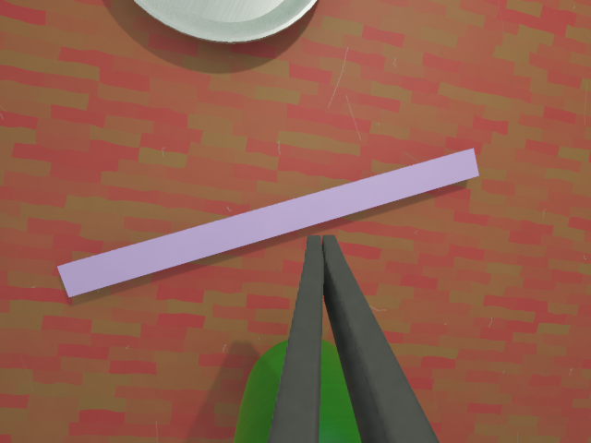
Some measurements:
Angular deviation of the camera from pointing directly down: 9 degrees
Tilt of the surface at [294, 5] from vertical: 61 degrees
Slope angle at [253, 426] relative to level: 87 degrees
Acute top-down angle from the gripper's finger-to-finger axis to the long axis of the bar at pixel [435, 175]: 15 degrees
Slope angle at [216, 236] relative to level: 0 degrees
